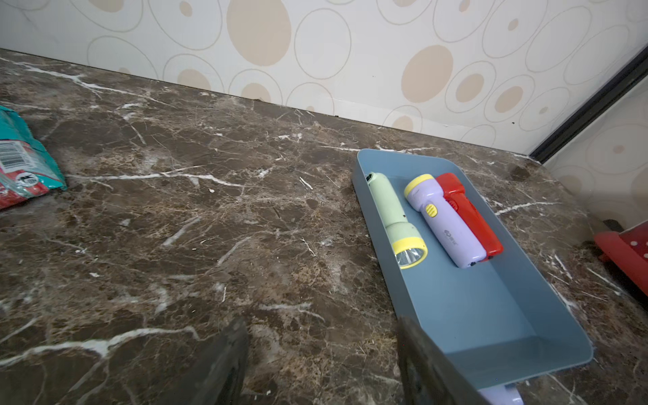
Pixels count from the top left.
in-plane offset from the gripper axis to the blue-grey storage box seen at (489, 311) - Right by 19.3 cm, then down by 13.3 cm.
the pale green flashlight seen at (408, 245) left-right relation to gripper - Right.
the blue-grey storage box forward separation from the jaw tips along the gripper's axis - 11.6 cm.
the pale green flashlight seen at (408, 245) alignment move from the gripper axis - Right by 9.0 cm, then down by 5.4 cm.
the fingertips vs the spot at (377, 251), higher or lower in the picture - Lower.
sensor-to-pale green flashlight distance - 23.3 cm.
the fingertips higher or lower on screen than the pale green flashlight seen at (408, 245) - Lower.
